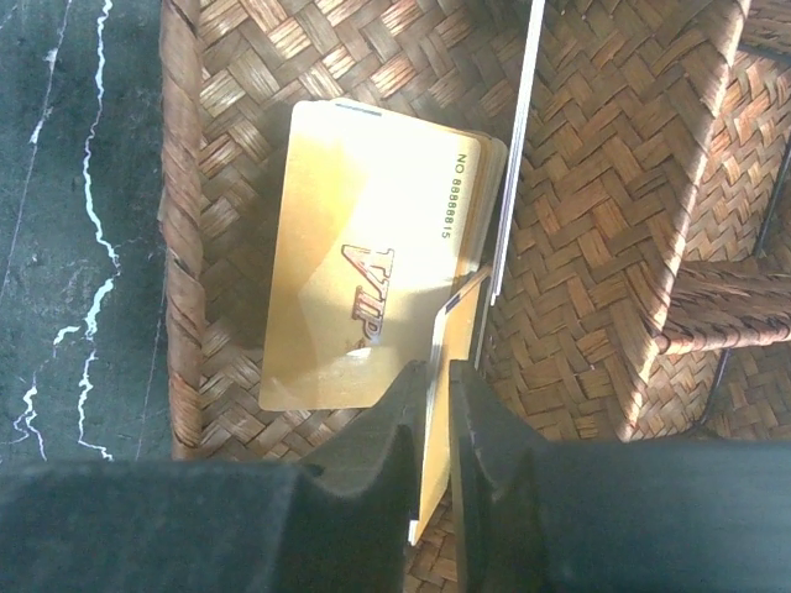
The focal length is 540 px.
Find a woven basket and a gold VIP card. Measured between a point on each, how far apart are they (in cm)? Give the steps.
Woven basket: pixel (659, 138), depth ≈ 13.3 cm
Gold VIP card: pixel (378, 185), depth ≈ 14.6 cm
Gap in the image plane ≈ 7.2 cm
Depth gap = 14.6 - 13.3 = 1.3 cm
Distance = sqrt(gap in the image plane^2 + depth gap^2) = sqrt(7.2^2 + 1.3^2) = 7.3 cm
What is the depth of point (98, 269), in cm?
14.6
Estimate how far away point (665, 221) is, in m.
0.130
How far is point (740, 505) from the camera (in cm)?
4.1
